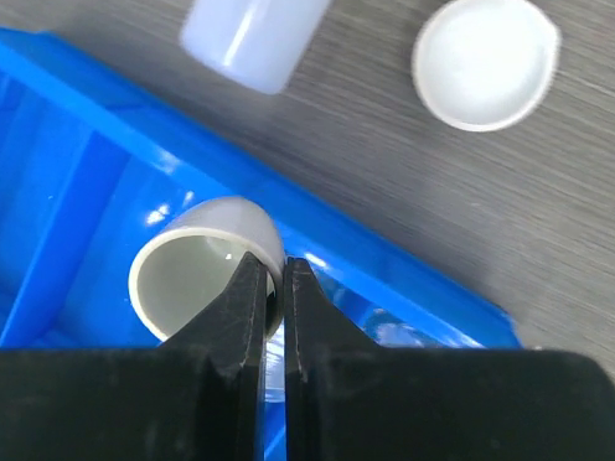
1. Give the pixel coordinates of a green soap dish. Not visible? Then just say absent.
absent
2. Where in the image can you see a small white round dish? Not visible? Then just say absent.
x=486, y=62
